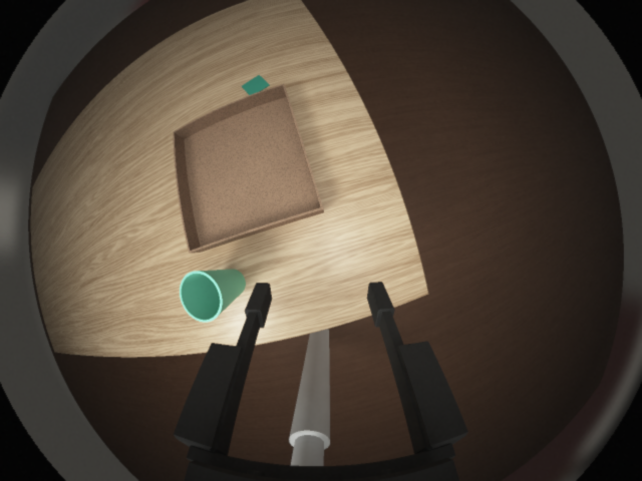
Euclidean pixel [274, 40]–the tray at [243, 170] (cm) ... 35.2
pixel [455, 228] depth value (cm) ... 97.4
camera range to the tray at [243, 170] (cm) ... 35.0
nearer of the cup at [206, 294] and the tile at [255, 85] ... cup
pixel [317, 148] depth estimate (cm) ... 34.9
